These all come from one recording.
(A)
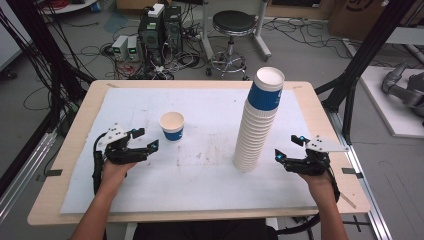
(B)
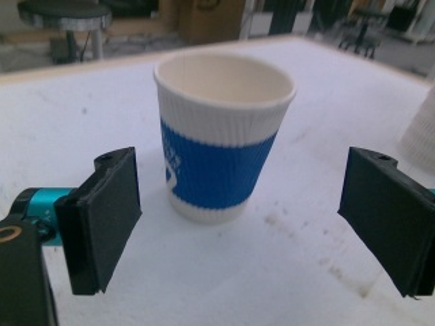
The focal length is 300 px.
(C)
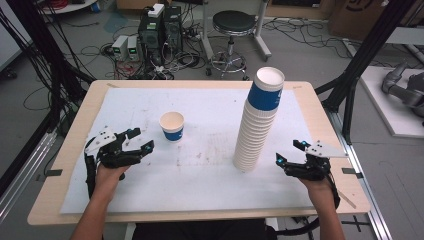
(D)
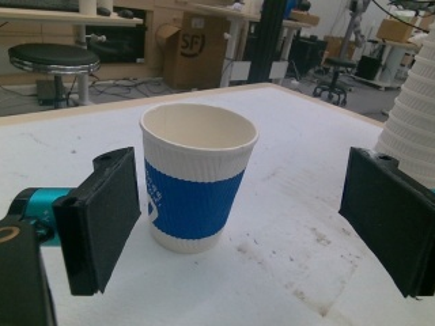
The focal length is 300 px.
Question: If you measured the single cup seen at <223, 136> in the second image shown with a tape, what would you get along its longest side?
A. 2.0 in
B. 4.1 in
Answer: B

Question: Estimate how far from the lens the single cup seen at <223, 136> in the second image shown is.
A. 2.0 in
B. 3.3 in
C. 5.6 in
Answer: C

